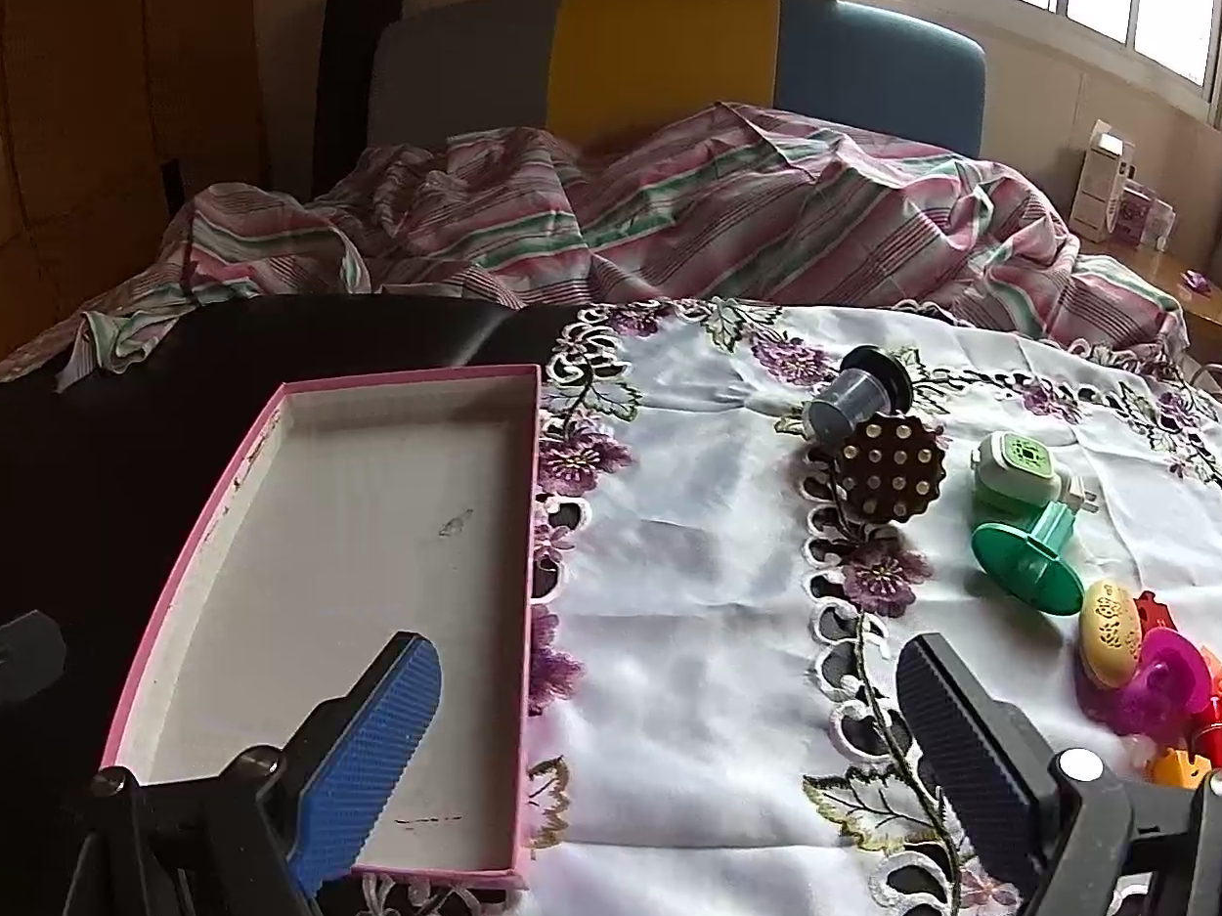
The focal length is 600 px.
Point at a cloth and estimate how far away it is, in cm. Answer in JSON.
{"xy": [753, 867], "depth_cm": 18.1}
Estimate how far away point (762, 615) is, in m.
0.28
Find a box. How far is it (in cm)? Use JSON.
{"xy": [372, 510], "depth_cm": 30.7}
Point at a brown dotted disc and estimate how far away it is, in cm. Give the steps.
Position in the image: (888, 465)
Edge pixels: (886, 415), (892, 520)
Apparent size = sqrt((892 - 886)^2 + (520 - 415)^2) = 105 px
Real size: about 5.9 cm
Distance from the camera = focal length * real size / apparent size = 600 * 5.9 / 105 = 33.7 cm
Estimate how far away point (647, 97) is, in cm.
85.0
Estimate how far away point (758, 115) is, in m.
0.76
